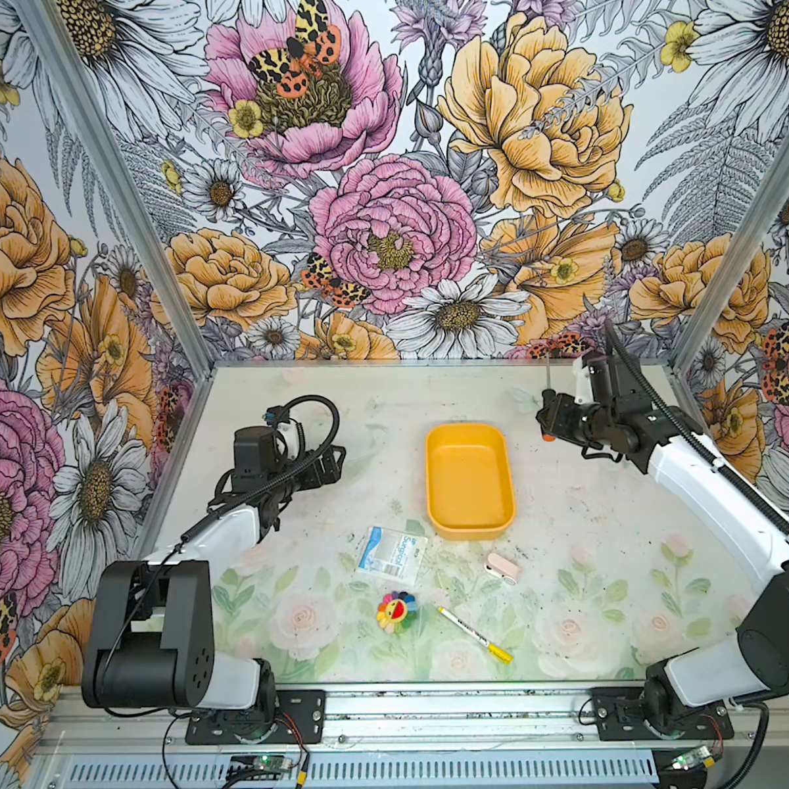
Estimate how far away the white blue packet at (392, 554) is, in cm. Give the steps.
Opposite edges: (364, 545), (421, 562)
Physical size ≈ 10.9 cm
Size in the image = √((421 - 364)² + (562 - 545)²) = 59 px
Focal length ≈ 500 px
Depth = focal length · physical size / size in the image = 500 · 10.9 / 59 = 92.4 cm
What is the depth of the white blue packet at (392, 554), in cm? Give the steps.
Opposite edges: (385, 578), (399, 531)
Physical size ≈ 8.7 cm
Size in the image = √((399 - 385)² + (578 - 531)²) = 49 px
Depth = focal length · physical size / size in the image = 500 · 8.7 / 49 = 88.8 cm
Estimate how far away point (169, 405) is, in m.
1.12
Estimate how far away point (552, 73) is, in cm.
80.8
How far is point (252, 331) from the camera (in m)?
1.21
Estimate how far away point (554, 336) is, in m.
1.23
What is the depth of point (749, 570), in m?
0.48
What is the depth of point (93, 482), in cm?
85.8
